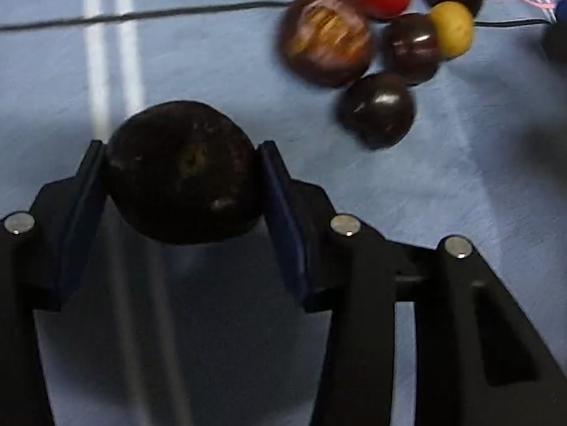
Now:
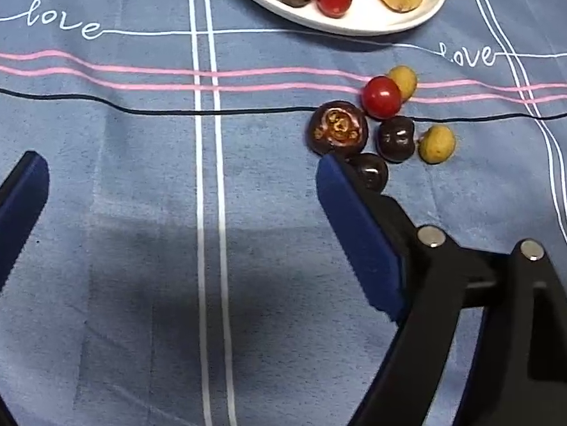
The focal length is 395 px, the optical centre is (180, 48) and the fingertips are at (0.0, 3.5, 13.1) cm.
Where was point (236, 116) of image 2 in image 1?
[156, 22]
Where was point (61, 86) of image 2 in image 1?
out of view
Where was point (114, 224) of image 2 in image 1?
out of view
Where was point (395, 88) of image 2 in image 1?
out of view
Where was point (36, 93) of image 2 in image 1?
out of view
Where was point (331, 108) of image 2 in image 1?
[313, 2]
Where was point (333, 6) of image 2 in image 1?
out of view
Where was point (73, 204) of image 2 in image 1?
out of view
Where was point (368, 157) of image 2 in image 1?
[380, 79]
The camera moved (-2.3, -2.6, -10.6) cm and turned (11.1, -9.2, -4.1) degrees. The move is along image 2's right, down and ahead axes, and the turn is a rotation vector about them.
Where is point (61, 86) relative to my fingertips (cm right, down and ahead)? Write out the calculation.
Same point in image 1: out of view, so can't triangulate
Depth ≈ 27.3 cm
Right of the camera ≈ -8.5 cm
Down from the camera ≈ 2.8 cm
Offset = (right, down, depth) - fingertips = (-8.5, 2.8, 27.3) - (0.0, 3.5, 13.1) = (-8.5, -0.7, 14.2) cm
Between the fingers? no
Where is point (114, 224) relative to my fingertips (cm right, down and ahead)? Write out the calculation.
Same point in image 1: out of view, so can't triangulate
Depth ≈ 21.8 cm
Right of the camera ≈ -4.0 cm
Down from the camera ≈ 10.6 cm
Offset = (right, down, depth) - fingertips = (-4.0, 10.6, 21.8) - (0.0, 3.5, 13.1) = (-4.0, 7.1, 8.7) cm
Between the fingers? no
